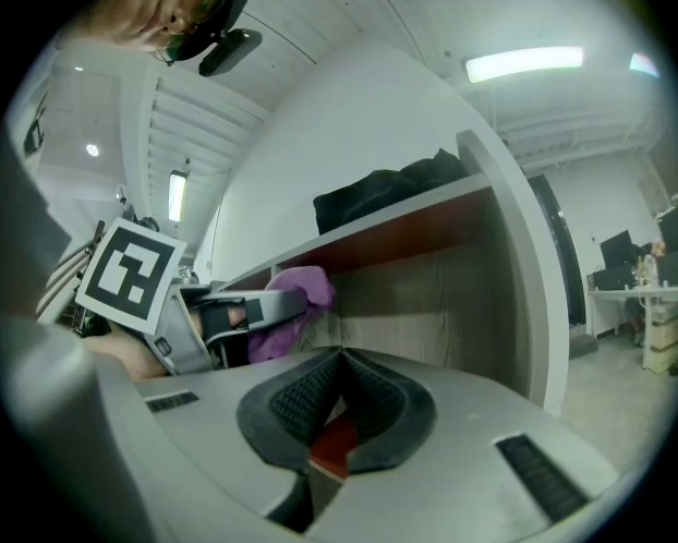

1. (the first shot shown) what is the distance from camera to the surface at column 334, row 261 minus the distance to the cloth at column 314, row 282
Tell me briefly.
It's 54 millimetres deeper.
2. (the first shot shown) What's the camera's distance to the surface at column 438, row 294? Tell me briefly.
Roughly 209 millimetres.
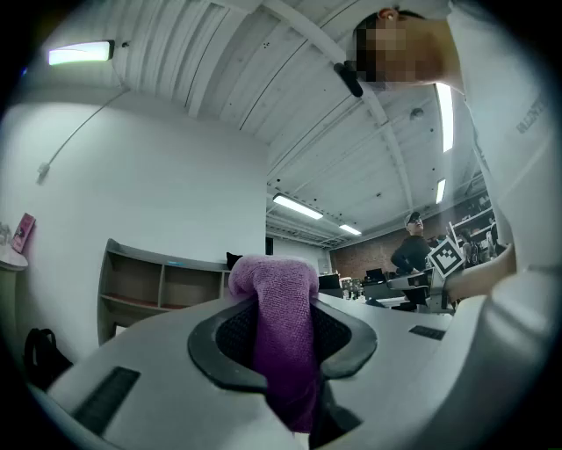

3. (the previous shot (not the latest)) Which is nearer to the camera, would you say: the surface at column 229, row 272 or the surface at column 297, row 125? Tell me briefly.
That's the surface at column 297, row 125.
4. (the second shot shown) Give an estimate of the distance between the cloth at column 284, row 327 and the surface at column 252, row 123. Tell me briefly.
~1901 millimetres
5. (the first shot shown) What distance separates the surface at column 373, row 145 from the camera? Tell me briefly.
307 millimetres or so.
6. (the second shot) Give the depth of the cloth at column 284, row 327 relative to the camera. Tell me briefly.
About 79 millimetres from the camera.
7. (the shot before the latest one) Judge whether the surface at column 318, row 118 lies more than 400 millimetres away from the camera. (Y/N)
Y
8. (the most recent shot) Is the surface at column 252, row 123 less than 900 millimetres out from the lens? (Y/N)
N
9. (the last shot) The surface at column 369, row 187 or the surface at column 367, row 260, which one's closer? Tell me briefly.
Going with the surface at column 369, row 187.
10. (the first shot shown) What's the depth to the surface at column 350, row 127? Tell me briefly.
Somewhere near 361 millimetres.
